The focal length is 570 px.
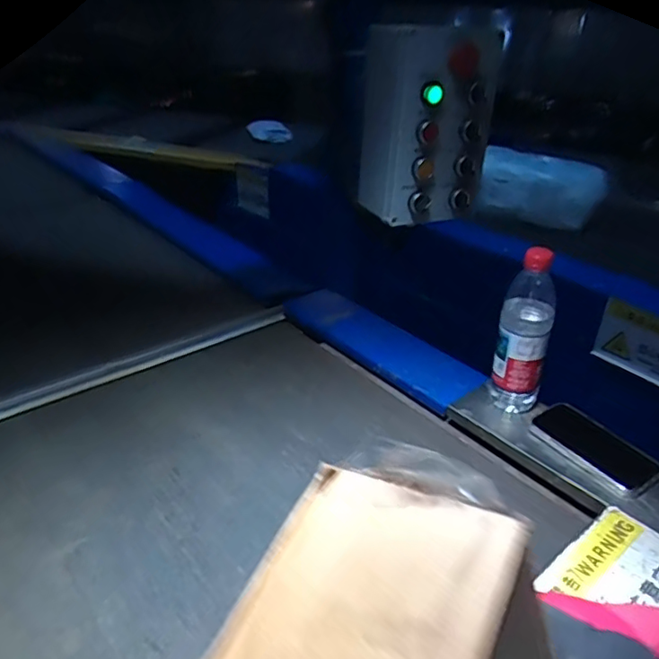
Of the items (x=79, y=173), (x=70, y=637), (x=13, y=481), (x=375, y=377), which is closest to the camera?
(x=70, y=637)

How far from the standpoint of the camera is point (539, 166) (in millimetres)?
1441

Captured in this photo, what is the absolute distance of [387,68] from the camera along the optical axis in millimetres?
712

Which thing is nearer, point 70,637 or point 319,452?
point 70,637

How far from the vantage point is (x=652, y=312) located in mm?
1049

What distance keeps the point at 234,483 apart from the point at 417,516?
1.763 ft

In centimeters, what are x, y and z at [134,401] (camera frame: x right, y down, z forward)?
(-28.0, 10.4, 82.4)

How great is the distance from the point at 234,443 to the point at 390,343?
297 millimetres

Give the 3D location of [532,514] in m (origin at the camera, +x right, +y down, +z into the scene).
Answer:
(0.232, 0.210, 0.654)

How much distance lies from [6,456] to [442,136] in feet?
2.289

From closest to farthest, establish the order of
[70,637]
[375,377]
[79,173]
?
[70,637], [375,377], [79,173]

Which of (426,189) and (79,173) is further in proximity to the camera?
(79,173)

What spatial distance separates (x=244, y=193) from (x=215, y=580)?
1.620m

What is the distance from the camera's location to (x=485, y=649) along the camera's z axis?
6.56 inches

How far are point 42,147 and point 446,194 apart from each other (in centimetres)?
146.0

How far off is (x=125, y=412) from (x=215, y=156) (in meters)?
1.450

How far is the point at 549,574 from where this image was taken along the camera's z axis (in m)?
0.563

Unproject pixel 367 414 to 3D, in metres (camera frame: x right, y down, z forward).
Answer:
(0.054, 0.121, 0.817)

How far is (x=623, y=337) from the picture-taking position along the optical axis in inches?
43.58

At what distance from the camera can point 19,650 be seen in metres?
0.516

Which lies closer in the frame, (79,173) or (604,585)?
(604,585)

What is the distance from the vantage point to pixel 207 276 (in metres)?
1.226

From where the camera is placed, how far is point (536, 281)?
27.92 inches
